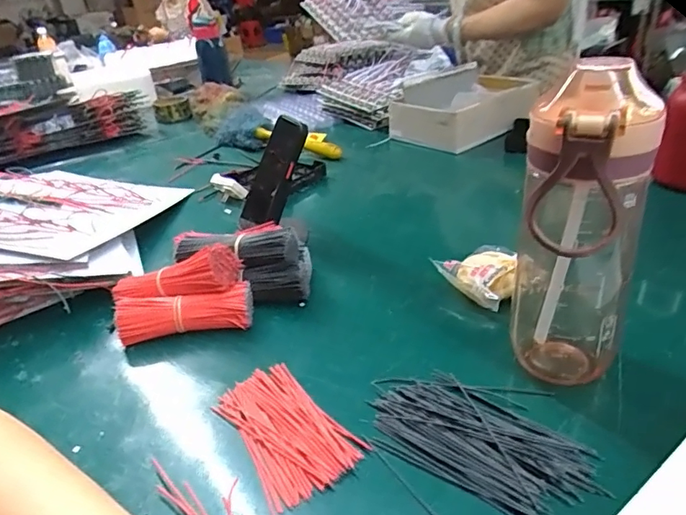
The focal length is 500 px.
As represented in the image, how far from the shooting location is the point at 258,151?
912mm

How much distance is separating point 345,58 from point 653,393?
3.749 feet

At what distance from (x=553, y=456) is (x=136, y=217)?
55.6 centimetres

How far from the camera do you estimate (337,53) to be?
1307 mm

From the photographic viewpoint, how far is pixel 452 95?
77.4 cm

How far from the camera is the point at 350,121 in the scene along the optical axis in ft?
3.258

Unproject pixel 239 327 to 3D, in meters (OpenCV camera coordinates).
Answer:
(-0.093, 0.063, 0.456)

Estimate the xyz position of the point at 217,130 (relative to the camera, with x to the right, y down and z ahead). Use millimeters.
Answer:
(-253, -254, 1014)

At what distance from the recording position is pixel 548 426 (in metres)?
0.334

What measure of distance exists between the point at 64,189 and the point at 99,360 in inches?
14.53

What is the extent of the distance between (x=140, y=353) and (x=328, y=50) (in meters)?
1.083

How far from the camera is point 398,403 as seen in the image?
36.2 centimetres

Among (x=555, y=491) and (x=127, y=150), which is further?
(x=127, y=150)

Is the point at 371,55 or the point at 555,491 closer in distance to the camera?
the point at 555,491

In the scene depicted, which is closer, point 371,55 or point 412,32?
point 412,32

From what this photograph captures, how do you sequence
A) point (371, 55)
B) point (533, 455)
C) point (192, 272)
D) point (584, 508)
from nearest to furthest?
point (584, 508) < point (533, 455) < point (192, 272) < point (371, 55)

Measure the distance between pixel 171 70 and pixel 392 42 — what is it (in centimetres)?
75.8

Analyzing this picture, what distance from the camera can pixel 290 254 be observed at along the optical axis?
478 millimetres

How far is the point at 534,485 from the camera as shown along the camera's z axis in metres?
0.297

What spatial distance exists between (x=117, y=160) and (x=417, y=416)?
845 mm

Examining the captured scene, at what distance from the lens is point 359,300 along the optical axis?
494 millimetres

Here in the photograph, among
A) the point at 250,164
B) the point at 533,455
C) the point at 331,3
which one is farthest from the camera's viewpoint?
the point at 331,3

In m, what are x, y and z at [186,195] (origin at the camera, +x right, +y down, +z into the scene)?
(-0.234, -0.092, 0.755)
